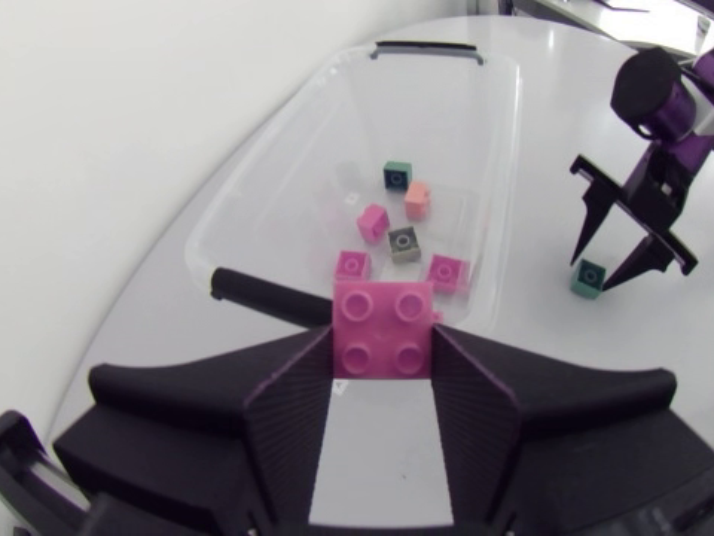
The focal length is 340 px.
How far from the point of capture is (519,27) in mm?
631

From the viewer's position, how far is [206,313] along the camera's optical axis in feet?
1.274

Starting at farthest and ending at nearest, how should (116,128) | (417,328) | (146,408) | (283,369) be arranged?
(116,128) → (417,328) → (283,369) → (146,408)

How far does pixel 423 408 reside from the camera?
28.7 cm

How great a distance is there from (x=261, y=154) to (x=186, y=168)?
0.325 metres

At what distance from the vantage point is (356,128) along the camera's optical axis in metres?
0.357

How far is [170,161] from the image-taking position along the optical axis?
45.2 centimetres

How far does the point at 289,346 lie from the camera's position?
7.8cm

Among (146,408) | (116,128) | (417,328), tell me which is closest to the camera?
(146,408)

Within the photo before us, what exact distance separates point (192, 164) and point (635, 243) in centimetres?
65.4

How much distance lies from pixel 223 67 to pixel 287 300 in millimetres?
489

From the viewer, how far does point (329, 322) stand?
0.154m

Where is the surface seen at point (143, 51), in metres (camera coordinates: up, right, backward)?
(0.288, -0.305, -0.325)

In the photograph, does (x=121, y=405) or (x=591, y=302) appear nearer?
(x=121, y=405)

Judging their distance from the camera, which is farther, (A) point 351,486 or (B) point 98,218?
(B) point 98,218

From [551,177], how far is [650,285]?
0.634 feet

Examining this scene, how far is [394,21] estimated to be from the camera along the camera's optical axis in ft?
2.605

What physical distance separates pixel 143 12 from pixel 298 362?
51.0 cm

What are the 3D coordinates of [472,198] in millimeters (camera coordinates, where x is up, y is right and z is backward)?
(84, 141, -389)

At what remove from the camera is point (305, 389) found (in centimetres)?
7.4

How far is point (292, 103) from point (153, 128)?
0.283m

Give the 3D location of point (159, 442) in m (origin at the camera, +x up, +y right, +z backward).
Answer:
(-0.026, -0.030, -0.039)

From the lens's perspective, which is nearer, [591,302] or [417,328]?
[417,328]
